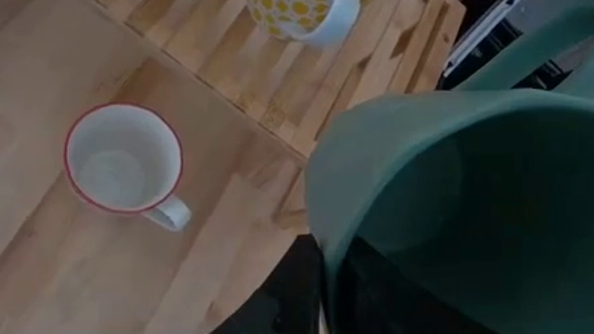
**Question:** Does the spot at pixel (x=210, y=53) or the spot at pixel (x=544, y=308) sit farther from the camera?
**Answer:** spot at pixel (x=210, y=53)

**Question:** distance from the spot at pixel (x=157, y=138) to the spot at pixel (x=210, y=53) in millimetres? Digits only.
**Answer:** 90

**Question:** How far does the spot at pixel (x=333, y=328) sit from the spot at pixel (x=544, y=308) in millimetres? Digits only.
**Answer:** 77

**Question:** camera to the spot at pixel (x=533, y=216) distance pls
I need it in millimetres. Digits only.
**Answer:** 141

**Question:** Tell me the distance from the viewpoint to the spot at pixel (x=333, y=328). I need it in millimetres. Digits only.
**Answer:** 94

**Question:** closer to camera: the spot at pixel (x=316, y=137) or the spot at pixel (x=200, y=162)?
**Answer:** spot at pixel (x=316, y=137)

**Question:** Estimate the camera's range to the spot at pixel (x=157, y=138). I need it in millimetres. Digits only.
**Answer:** 346

**Question:** Let me check the distance from the spot at pixel (x=200, y=162) to the spot at pixel (x=316, y=137). I need it in millimetres. Digits only.
**Answer:** 169

